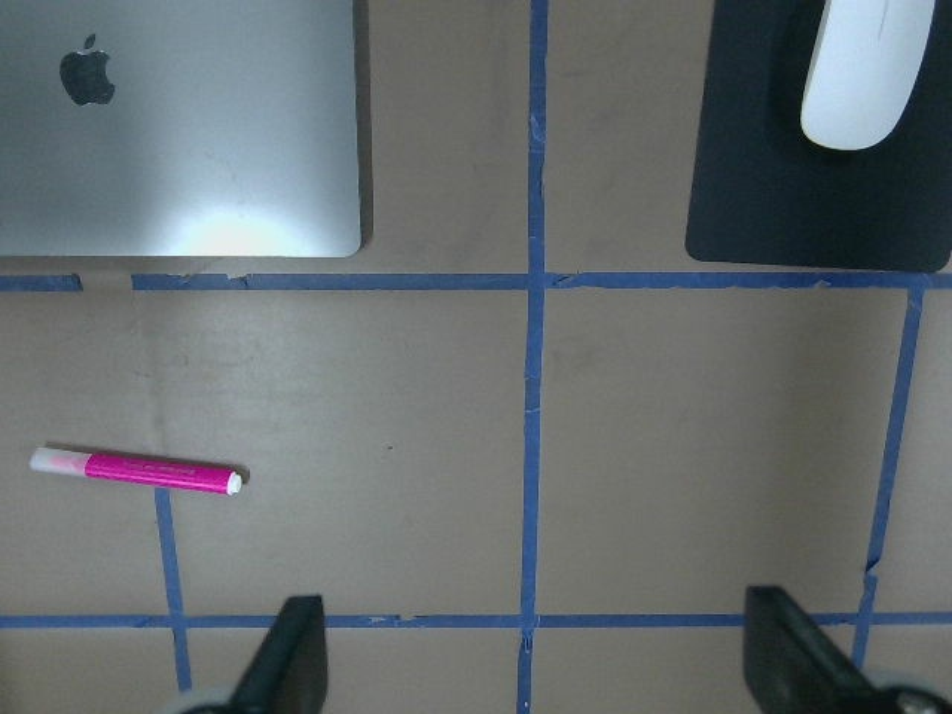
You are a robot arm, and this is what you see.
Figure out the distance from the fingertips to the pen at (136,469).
Something like 37.2 cm.

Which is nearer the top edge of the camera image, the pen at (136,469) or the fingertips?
The pen at (136,469) is closer to the top edge than the fingertips.

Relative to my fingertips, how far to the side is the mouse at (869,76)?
It comes to 20.7 cm right.

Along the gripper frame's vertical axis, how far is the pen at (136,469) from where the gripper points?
Shift 4.1 cm down.

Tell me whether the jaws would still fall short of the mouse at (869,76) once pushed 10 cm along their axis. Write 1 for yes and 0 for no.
1

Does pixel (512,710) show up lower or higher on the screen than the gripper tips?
Pixel (512,710) is lower in the picture.

